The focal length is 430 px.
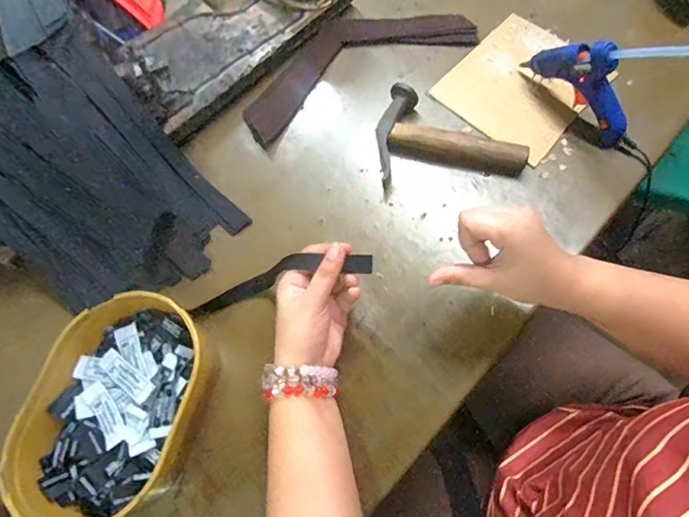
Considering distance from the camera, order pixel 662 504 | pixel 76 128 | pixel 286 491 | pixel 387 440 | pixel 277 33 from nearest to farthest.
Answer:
pixel 662 504 < pixel 286 491 < pixel 387 440 < pixel 76 128 < pixel 277 33

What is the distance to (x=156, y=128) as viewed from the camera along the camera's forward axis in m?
0.51

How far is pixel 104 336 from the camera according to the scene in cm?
43.6

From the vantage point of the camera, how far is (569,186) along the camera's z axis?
0.45 m

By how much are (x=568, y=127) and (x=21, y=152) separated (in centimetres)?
56.2

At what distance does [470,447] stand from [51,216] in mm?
506

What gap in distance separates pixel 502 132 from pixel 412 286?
215 millimetres

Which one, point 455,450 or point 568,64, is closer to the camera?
point 568,64

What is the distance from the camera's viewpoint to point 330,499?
31.6 centimetres

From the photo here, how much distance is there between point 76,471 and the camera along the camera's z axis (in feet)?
1.32

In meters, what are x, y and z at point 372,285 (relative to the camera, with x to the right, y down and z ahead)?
(0.032, 0.029, 0.441)

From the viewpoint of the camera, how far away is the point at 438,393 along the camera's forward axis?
396 millimetres

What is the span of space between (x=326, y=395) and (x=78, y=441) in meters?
0.23

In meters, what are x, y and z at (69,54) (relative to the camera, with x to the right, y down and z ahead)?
(-0.274, -0.207, 0.502)

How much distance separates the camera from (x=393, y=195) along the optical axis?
0.48 meters

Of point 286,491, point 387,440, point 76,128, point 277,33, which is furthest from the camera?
point 277,33

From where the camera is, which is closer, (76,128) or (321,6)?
(76,128)

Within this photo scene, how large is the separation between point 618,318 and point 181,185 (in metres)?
0.45

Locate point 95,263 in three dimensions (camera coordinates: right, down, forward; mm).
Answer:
(-244, 7, 477)

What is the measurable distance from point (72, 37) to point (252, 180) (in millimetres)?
228

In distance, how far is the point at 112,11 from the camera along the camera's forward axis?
608mm

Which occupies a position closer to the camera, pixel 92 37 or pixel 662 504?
pixel 662 504

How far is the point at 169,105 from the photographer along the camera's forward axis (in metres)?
0.52
